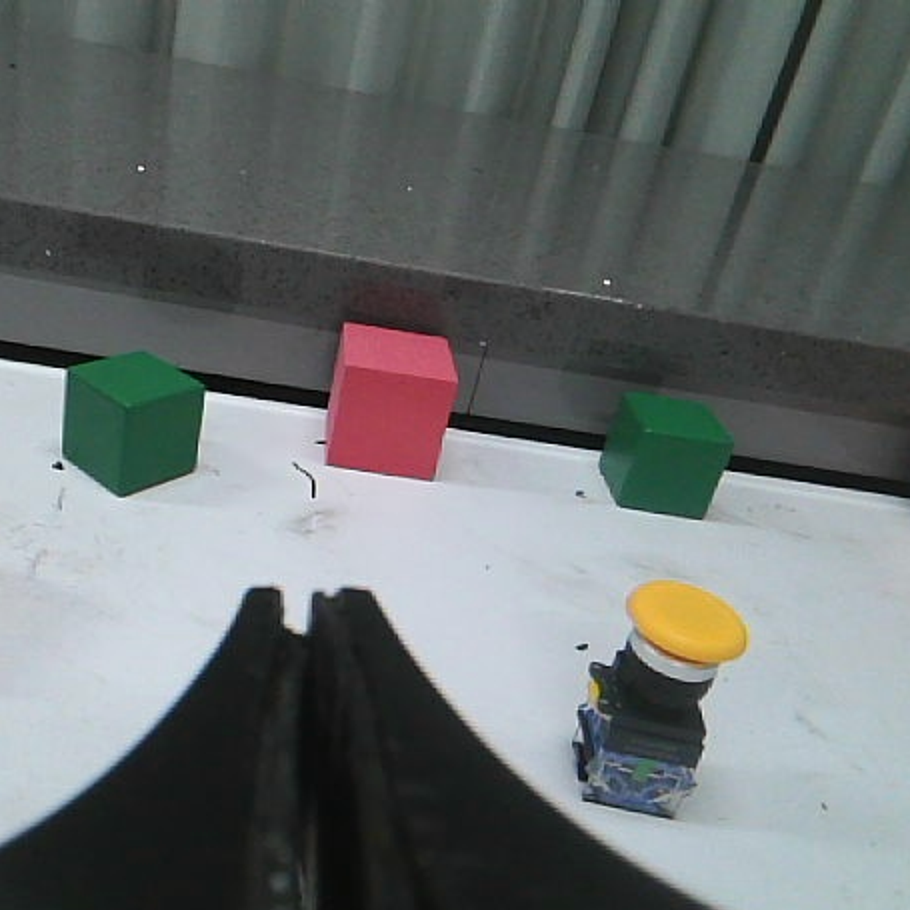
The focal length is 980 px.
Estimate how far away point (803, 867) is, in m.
0.335
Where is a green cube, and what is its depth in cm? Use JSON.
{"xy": [133, 411], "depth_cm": 44.4}
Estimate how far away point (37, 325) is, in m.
0.572
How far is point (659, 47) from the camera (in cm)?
109.0
